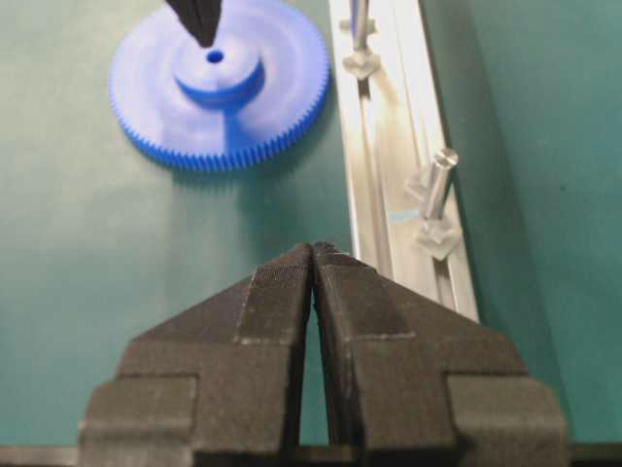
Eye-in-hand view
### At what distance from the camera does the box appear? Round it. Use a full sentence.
I can't tell, because I don't see any box.

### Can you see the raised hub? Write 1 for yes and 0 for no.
1

